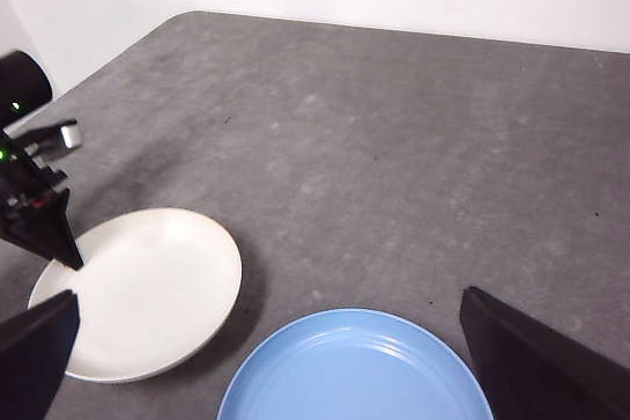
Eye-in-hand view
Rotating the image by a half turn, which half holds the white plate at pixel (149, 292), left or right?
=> right
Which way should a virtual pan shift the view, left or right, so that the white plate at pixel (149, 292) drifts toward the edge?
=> right
